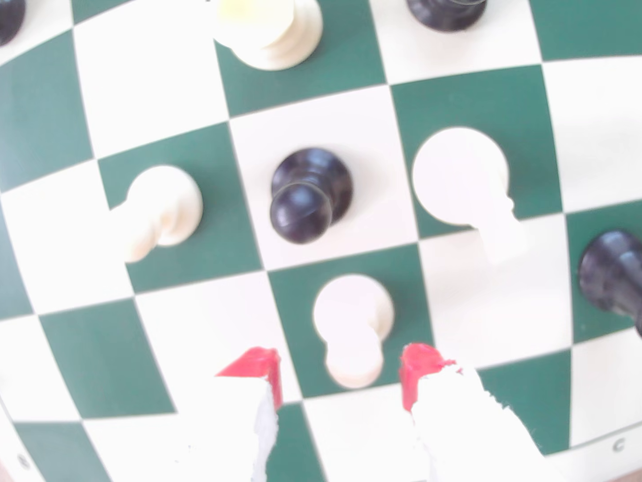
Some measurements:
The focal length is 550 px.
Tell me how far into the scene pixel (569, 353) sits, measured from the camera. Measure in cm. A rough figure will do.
Approximately 13 cm.
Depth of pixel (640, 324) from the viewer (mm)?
97 mm from the camera.
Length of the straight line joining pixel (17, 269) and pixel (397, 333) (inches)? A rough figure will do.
Straight line: 4 in.
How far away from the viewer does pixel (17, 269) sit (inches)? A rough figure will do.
Estimated at 5 in.
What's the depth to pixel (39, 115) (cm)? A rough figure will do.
I'd estimate 13 cm.
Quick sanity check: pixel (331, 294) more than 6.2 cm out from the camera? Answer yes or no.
yes
